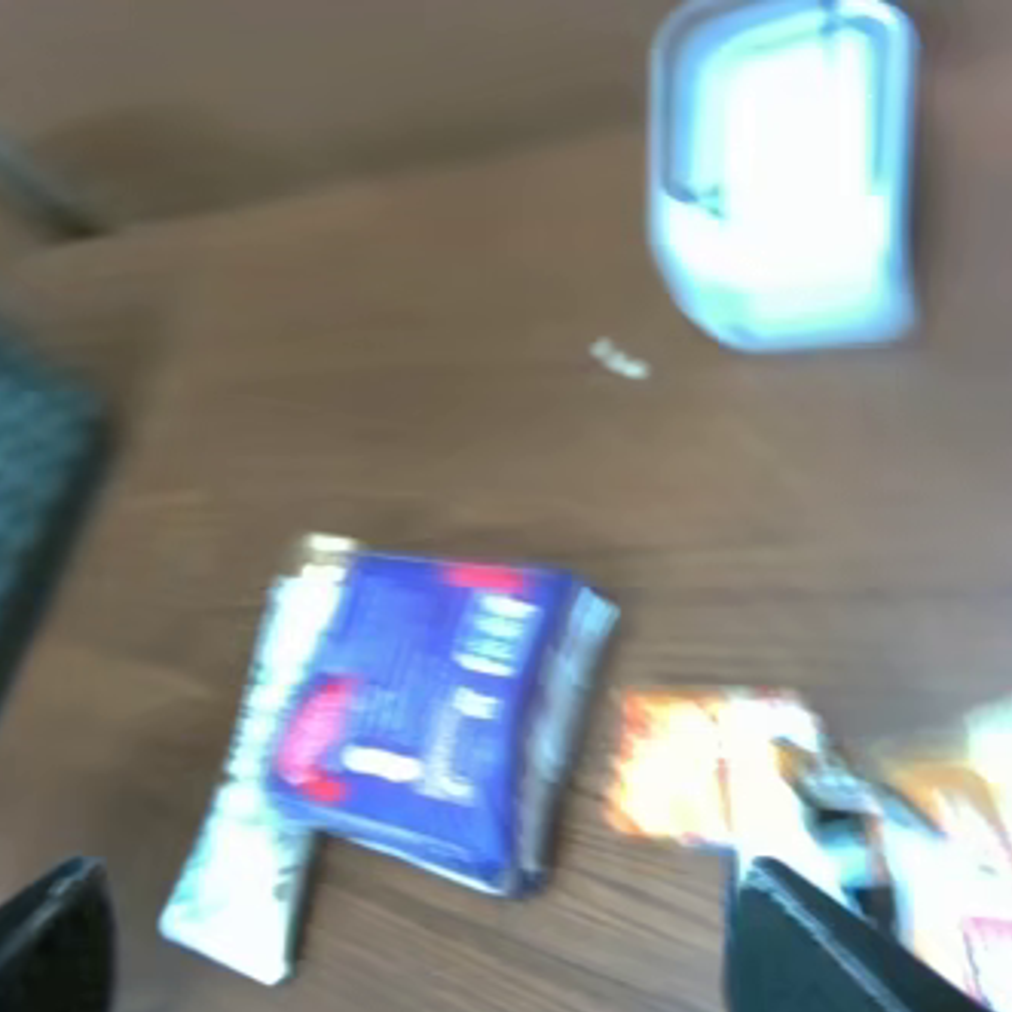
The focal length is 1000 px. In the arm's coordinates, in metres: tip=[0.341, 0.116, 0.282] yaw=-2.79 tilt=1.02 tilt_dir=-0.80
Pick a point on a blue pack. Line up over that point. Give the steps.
Blue pack: pixel (420, 753)
Going straight down, the gripper lands at: (932, 1001)
Error right in the image ≈ -0.163 m
Error up in the image ≈ 0.093 m
Image right, in the arm's axes = (cos(yaw), sin(yaw)) = (cos(-2.79), sin(-2.79)) = (-0.939, -0.344)
Image up, in the arm's axes = (-sin(yaw), cos(yaw)) = (0.344, -0.939)
Move = error right · image right + error up · image up = -0.163 · (-0.939, -0.344) + 0.093 · (0.344, -0.939) = (0.185, -0.031) m
Target = tip + move = (0.341, 0.116) + (0.185, -0.031) = (0.526, 0.085) m
Length of the move = √(0.185² + (-0.031)²) = 0.188 m
Lined up before the move (within 0.02 m)? 0.188 ≥ 0.02, so no
